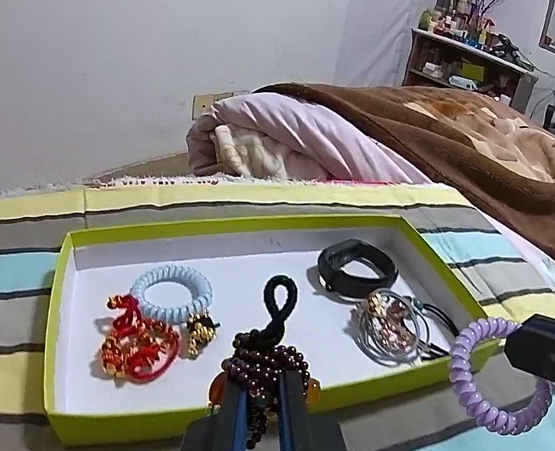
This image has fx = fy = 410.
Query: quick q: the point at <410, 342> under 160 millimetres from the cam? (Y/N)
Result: N
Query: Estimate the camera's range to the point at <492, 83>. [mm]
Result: The depth is 2085 millimetres.
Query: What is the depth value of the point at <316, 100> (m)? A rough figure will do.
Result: I'd say 0.71 metres.
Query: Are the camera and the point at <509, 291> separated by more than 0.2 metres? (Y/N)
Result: Y
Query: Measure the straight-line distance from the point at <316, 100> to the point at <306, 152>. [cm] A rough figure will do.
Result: It comes to 13 centimetres.
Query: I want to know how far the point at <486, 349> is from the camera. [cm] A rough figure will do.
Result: About 23 centimetres.
